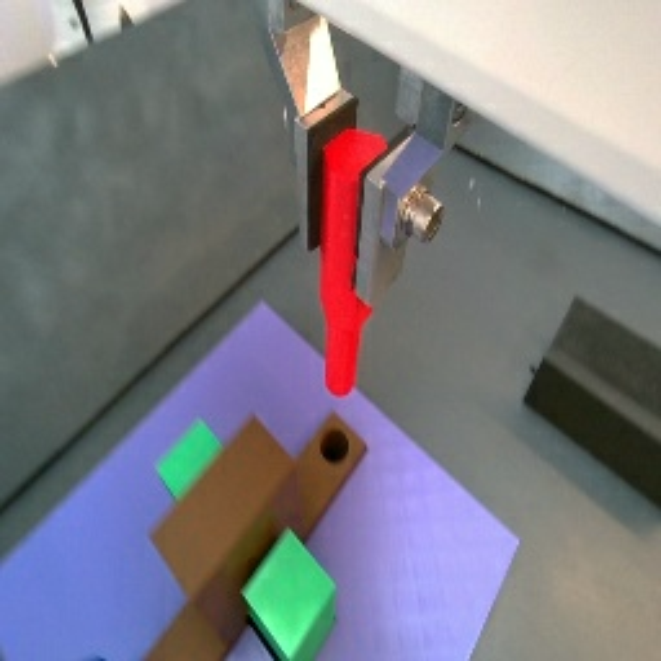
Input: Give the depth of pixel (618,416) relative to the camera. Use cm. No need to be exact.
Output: Approx. 29cm.
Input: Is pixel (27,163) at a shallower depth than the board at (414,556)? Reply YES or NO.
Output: NO.
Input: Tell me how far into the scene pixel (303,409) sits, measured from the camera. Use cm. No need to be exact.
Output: Approx. 29cm.
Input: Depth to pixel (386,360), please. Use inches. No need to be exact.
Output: Approx. 15in.
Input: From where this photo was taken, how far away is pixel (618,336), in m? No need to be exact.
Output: Approx. 0.35m.
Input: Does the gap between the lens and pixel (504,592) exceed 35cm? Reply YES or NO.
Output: NO.
